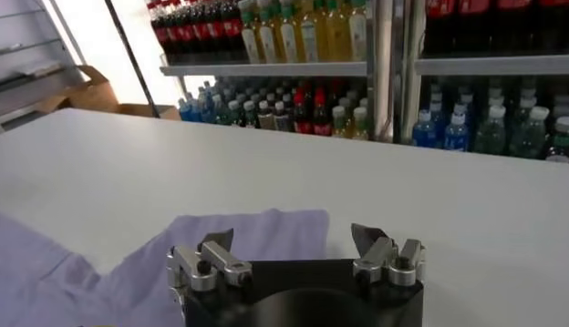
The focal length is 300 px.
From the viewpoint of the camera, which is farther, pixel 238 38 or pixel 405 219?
pixel 238 38

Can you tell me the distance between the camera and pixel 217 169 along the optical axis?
37.4cm

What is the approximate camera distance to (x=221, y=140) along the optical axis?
43.9 centimetres

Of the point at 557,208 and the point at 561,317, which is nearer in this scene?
the point at 561,317

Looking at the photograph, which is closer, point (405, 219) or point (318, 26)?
point (405, 219)

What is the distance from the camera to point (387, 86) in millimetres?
747

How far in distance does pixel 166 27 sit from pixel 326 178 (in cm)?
108.0

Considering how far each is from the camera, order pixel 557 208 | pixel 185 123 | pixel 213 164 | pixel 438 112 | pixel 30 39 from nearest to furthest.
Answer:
pixel 557 208
pixel 213 164
pixel 185 123
pixel 438 112
pixel 30 39

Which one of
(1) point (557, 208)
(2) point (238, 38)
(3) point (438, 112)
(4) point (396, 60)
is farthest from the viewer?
(2) point (238, 38)

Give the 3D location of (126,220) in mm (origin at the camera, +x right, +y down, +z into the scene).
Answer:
(-172, 63, 327)

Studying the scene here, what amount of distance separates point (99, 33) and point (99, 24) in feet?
0.270

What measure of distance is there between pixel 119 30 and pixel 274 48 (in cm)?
61.2

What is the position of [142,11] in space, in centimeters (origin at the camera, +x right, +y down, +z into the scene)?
(-94.2, -101.1, 201.7)

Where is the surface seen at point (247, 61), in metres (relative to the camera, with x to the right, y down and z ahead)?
(-0.125, -0.347, 1.034)

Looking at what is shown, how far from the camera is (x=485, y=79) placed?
0.871 meters

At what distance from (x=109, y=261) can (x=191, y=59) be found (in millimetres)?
1017

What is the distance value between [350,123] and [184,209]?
736 millimetres

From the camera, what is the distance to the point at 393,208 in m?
0.265

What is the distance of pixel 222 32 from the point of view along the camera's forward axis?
101.5cm

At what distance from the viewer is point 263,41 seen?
3.132 ft

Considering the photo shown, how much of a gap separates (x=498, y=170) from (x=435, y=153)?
2.30 inches

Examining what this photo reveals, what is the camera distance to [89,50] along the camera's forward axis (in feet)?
8.285

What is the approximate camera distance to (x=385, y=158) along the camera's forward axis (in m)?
0.326
